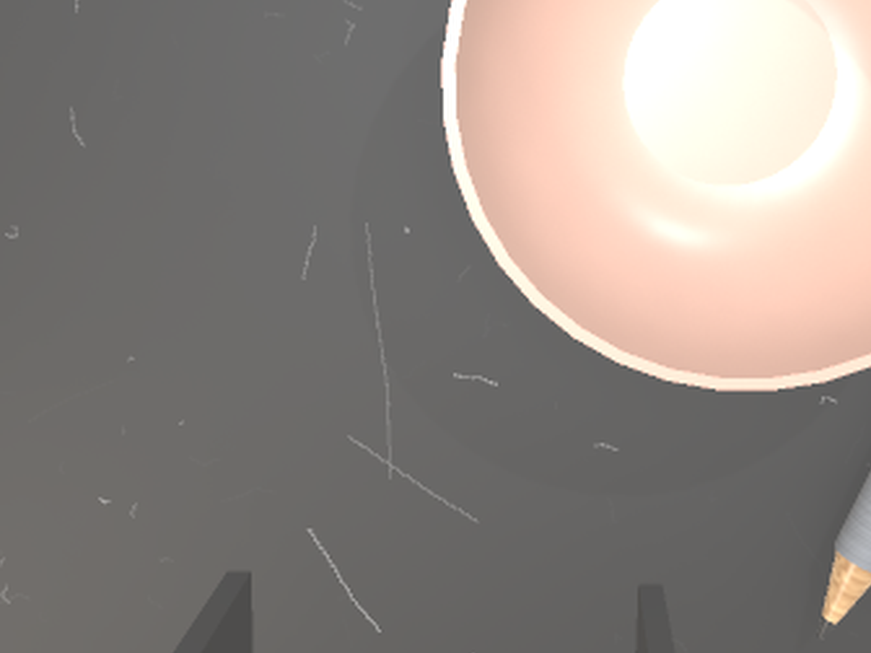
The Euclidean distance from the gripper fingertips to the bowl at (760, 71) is 169 millimeters.
